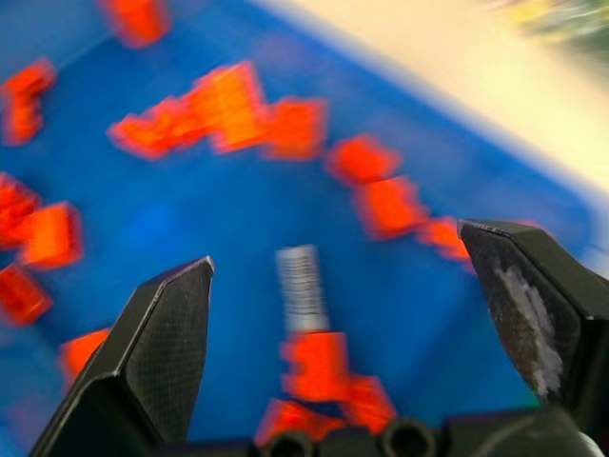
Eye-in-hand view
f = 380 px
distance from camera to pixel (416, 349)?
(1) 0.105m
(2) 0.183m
2
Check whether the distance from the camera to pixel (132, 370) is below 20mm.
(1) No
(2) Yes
1
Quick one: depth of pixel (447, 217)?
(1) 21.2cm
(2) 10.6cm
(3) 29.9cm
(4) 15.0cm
1
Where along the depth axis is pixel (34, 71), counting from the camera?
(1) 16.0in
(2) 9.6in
2
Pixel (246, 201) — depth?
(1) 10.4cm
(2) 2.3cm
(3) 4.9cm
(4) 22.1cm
4
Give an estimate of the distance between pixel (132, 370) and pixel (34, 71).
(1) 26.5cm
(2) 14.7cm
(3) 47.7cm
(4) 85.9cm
1
